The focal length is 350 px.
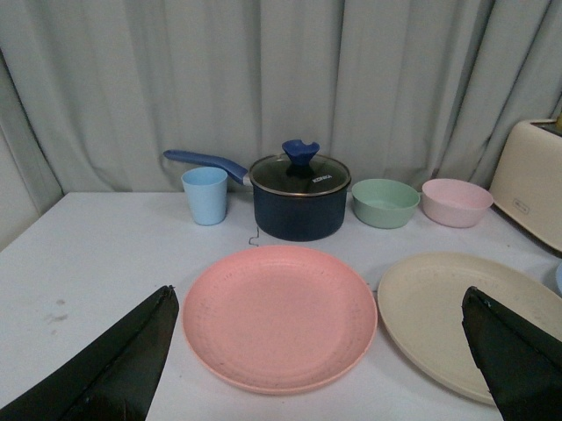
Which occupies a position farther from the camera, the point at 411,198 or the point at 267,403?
the point at 411,198

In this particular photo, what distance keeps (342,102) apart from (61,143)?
51.4 centimetres

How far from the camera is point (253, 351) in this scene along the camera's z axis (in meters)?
0.391

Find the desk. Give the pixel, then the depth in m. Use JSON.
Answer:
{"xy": [105, 255], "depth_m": 0.547}

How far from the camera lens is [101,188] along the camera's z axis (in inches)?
28.23

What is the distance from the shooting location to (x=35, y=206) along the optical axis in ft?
2.100

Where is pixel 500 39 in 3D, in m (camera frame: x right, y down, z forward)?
(0.343, -0.275, 0.542)

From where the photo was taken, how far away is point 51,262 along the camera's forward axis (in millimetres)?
533

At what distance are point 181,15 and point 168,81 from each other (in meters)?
0.108

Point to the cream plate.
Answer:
(448, 315)

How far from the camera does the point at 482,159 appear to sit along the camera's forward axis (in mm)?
665

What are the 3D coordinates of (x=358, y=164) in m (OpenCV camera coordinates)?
(0.150, -0.098, 0.673)

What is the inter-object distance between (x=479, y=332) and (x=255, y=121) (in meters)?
0.585

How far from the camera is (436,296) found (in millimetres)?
457

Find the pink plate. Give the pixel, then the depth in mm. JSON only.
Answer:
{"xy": [279, 317], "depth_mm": 434}

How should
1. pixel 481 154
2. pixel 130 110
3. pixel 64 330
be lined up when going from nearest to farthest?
pixel 64 330 < pixel 130 110 < pixel 481 154

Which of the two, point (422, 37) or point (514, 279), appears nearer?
point (514, 279)

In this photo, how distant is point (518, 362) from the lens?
0.079 meters

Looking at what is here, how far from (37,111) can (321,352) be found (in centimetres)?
61.2

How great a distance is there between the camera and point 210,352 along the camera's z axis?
0.385m
